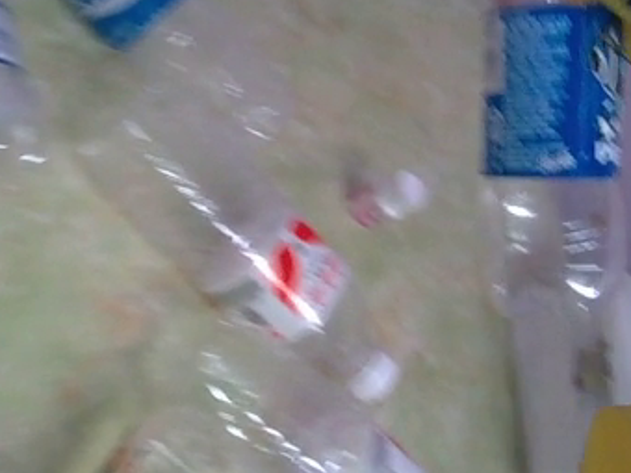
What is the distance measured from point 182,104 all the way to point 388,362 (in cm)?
20.5

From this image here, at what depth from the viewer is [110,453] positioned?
36.0cm

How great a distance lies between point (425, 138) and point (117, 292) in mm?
349

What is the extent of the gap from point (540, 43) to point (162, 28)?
0.25 m

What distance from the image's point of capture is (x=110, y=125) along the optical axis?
1.360ft

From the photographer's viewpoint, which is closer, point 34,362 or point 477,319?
point 34,362

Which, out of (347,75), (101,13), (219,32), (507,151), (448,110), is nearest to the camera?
(507,151)

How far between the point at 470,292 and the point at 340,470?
269mm

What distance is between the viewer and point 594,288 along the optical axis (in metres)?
0.35

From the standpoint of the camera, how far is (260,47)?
0.53 meters

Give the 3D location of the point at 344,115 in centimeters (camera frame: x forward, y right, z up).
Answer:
(57.6, 2.2, 9.5)

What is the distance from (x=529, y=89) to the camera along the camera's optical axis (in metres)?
0.33

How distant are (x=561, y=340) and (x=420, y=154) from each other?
18.3 cm

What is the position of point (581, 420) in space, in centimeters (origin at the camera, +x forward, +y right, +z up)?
(56.0, 18.9, -13.0)

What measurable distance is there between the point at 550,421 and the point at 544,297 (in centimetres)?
25.5

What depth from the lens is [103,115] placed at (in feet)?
1.35

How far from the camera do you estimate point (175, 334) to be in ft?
1.33

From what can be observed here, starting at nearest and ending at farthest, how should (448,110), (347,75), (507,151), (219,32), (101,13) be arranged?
1. (507,151)
2. (101,13)
3. (219,32)
4. (347,75)
5. (448,110)

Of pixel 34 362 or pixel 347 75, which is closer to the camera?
pixel 34 362

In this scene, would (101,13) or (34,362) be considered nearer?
(34,362)

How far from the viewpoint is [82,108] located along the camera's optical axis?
0.40 metres

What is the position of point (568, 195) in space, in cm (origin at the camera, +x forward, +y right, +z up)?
(34.1, 11.2, 1.9)

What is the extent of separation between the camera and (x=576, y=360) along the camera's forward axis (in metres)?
0.58
